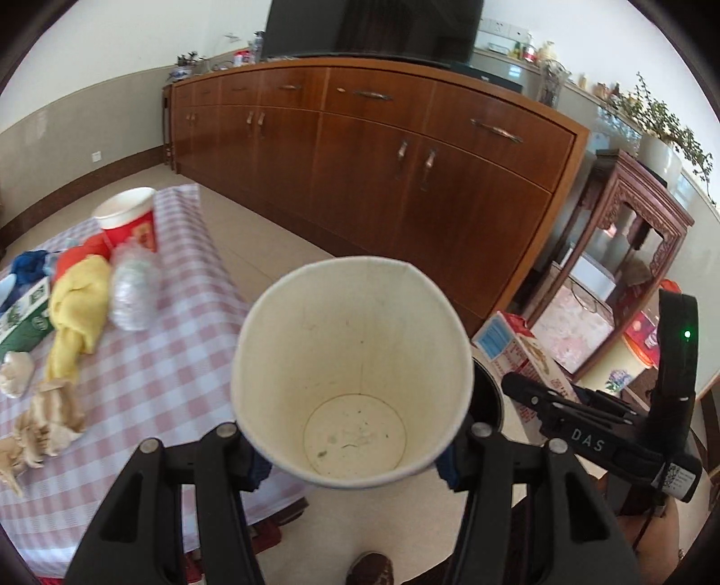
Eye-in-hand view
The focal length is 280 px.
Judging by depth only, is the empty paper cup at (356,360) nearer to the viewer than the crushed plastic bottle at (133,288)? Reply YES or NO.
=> YES
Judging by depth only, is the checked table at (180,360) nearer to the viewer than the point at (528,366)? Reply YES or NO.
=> NO
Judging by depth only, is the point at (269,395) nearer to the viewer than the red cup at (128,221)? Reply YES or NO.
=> YES
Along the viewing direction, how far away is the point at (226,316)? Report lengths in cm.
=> 22.4 cm
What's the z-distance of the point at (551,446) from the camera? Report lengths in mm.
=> 62 mm
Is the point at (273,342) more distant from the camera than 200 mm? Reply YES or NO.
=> NO
